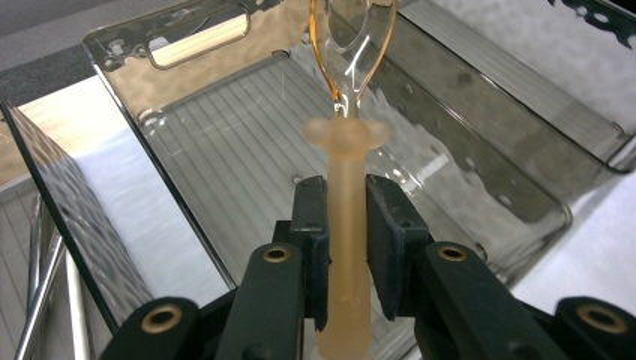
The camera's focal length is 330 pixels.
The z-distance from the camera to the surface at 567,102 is 29.9 centimeters.
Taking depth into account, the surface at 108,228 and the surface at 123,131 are 9.2 centimeters apart.
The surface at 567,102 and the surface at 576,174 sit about 15.3 centimeters from each other.
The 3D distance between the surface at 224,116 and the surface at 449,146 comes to 17.7 centimeters.
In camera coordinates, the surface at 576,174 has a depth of 18.9 centimeters.
